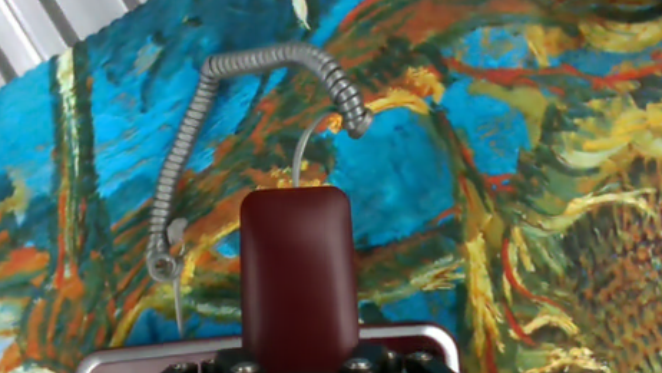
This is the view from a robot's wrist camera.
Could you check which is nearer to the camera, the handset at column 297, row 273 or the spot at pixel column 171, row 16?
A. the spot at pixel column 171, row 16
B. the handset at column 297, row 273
B
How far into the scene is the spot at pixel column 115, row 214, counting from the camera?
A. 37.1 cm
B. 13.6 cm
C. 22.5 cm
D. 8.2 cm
A
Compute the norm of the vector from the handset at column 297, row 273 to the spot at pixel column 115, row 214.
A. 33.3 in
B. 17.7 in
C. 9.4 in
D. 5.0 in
C
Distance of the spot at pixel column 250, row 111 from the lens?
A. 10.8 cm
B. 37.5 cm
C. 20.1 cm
B
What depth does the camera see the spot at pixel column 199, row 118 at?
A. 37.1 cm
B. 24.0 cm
A
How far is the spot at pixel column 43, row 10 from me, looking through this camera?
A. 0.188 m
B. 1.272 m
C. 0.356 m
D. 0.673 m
C
